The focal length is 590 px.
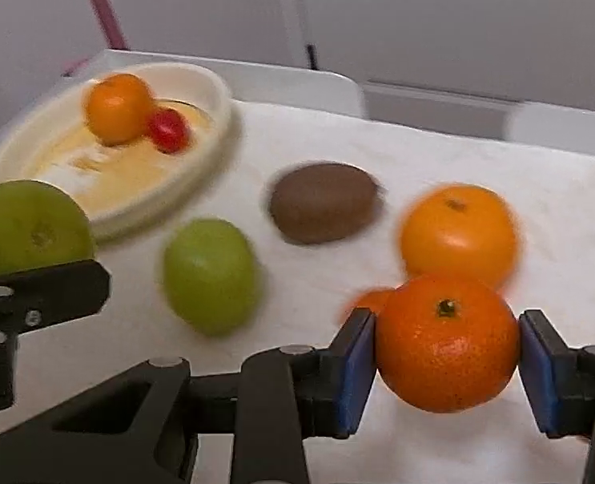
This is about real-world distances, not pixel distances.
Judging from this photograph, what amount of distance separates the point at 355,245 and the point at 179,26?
1036mm

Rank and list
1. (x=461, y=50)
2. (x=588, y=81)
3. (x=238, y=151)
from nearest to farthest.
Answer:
1. (x=238, y=151)
2. (x=588, y=81)
3. (x=461, y=50)

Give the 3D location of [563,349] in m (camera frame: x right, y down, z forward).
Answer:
(0.049, 0.021, 0.104)

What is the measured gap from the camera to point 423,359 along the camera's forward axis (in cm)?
12.6

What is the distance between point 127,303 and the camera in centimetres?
34.3

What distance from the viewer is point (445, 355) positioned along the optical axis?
124 millimetres

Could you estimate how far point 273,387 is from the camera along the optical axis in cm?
9.1

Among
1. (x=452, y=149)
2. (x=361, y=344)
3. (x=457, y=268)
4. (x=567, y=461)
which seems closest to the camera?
(x=361, y=344)

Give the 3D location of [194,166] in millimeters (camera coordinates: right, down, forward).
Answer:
(-67, -46, 376)

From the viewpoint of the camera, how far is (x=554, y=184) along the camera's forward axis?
0.333 meters

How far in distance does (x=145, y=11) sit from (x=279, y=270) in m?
0.972

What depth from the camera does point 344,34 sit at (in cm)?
145.0

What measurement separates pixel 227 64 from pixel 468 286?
1.201 ft

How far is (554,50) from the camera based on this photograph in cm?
116.9

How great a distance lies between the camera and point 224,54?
1364 millimetres

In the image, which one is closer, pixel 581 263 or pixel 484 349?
pixel 484 349

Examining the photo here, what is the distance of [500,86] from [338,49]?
43.5 centimetres

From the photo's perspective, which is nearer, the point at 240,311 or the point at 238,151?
the point at 240,311

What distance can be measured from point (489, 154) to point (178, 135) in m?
0.220

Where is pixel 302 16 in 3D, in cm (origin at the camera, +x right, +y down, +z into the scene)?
(-0.3, -58.0, 148.0)

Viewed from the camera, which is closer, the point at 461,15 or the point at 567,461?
the point at 567,461

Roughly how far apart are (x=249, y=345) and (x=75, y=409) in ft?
0.722

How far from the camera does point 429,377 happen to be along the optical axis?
0.125 metres
